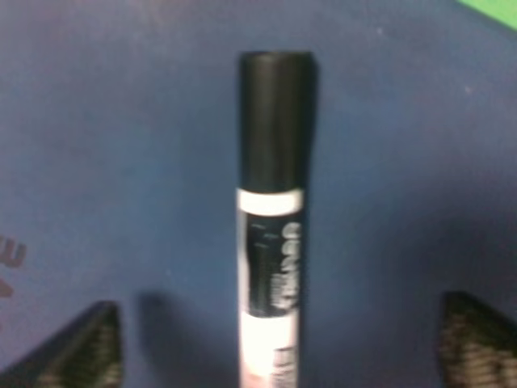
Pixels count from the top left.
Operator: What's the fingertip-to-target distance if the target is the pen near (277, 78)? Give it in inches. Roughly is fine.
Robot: 2in.
